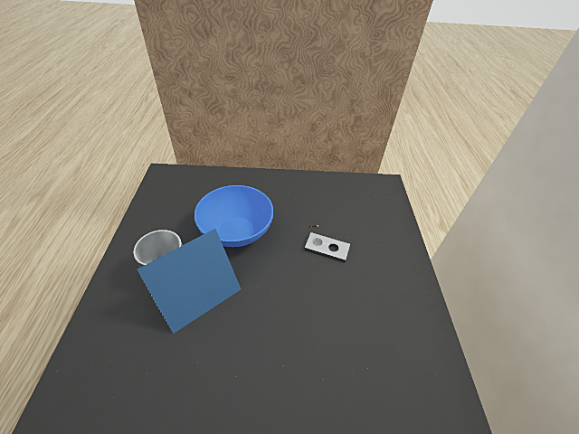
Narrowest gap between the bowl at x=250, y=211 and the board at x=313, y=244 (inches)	3.8
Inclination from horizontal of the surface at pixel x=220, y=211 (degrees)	46
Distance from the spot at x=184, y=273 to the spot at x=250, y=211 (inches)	10.3
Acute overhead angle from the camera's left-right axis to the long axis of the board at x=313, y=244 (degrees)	19
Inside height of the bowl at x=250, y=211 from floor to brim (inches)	2.6
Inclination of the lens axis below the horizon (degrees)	47
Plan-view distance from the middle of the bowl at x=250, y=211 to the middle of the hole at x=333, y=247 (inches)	9.4
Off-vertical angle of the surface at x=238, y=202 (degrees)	38
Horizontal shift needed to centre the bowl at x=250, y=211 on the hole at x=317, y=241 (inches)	7.9
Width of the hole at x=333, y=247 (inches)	1.0
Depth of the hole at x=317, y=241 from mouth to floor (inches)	0.5
